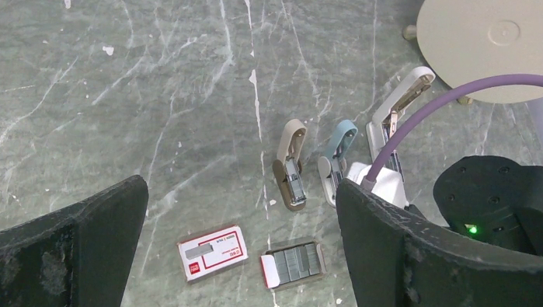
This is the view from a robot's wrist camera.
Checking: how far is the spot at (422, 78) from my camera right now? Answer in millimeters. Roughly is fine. 414 mm
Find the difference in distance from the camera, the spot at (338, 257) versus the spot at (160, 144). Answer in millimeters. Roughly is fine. 58 mm
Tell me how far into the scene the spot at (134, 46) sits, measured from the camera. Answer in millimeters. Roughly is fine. 384 mm
